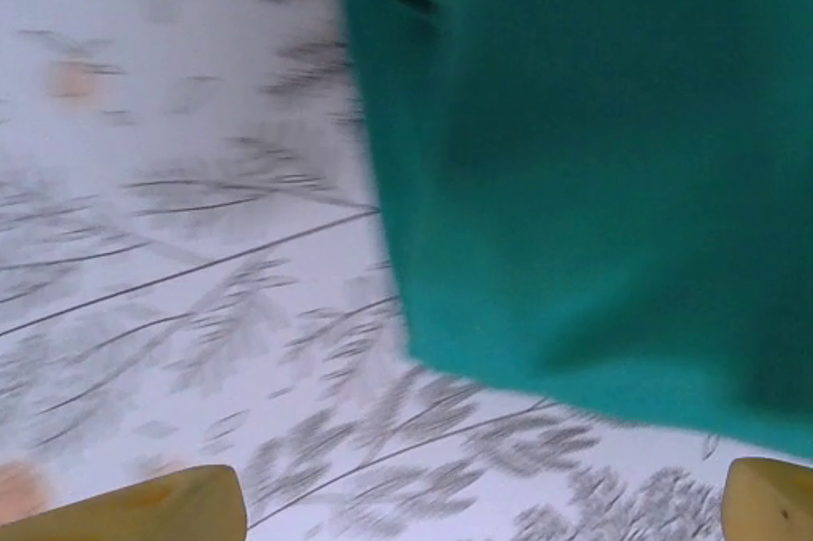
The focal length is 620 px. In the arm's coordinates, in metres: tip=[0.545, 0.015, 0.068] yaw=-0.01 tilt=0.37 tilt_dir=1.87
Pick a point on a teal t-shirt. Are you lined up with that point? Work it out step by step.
Teal t-shirt: pixel (672, 104)
Where the gripper would land: (506, 398)
Error right in the picture ≈ 0.034 m
Error up in the picture ≈ 0.061 m
Picture right, in the arm's axes = (cos(yaw), sin(yaw)) = (cos(-0.01), sin(-0.01)) = (1.000, -0.010)
Picture up, in the arm's axes = (-sin(yaw), cos(yaw)) = (0.010, 1.000)
Move = error right × picture right + error up × picture up = 0.034 × (1.000, -0.010) + 0.061 × (0.010, 1.000) = (0.035, 0.061) m
Target = tip + move = (0.545, 0.015) + (0.035, 0.061) = (0.580, 0.076) m
Distance to move = √(0.035² + 0.061²) = 0.070 m
Lined up (within 0.02 m)? 0.070 ≥ 0.02, so no
